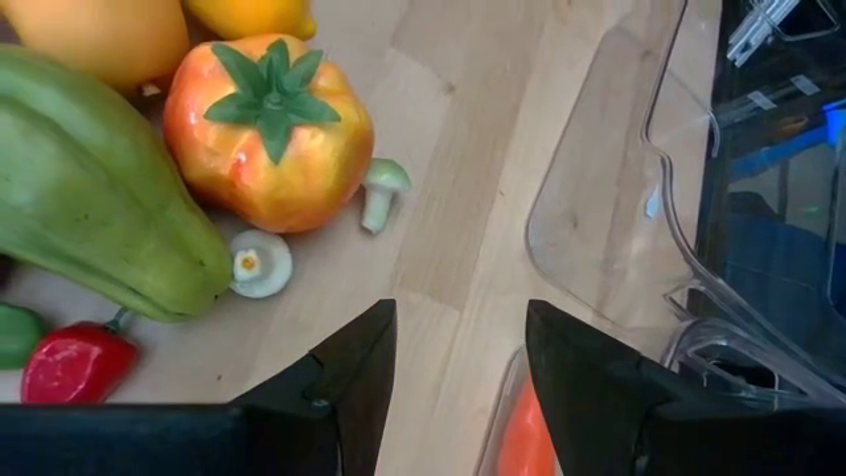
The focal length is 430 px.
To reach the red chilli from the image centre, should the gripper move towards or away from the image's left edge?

Towards.

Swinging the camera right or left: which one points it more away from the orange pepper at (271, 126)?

Right.

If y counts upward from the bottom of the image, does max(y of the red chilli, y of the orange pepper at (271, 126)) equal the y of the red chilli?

No.

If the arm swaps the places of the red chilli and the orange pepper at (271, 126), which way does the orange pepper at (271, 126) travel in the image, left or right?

Left.

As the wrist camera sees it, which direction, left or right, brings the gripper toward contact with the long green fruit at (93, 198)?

Left.

